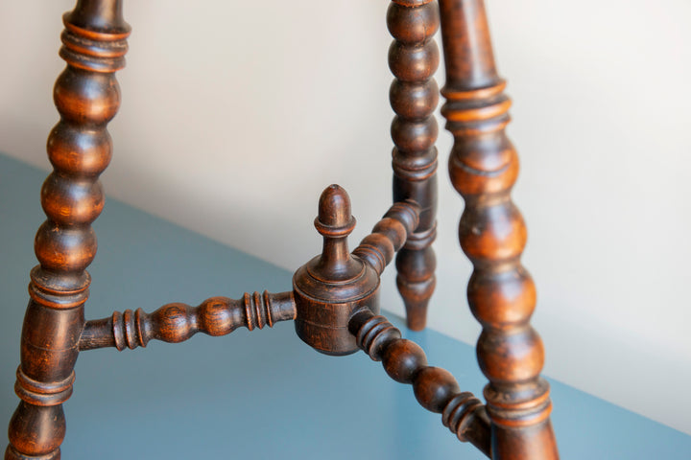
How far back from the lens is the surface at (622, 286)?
~910 mm
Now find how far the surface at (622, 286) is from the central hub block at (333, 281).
~240 mm
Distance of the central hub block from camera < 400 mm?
nope
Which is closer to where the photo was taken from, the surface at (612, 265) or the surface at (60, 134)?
the surface at (60, 134)
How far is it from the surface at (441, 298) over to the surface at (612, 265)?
~179 mm
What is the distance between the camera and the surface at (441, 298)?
~1044 mm
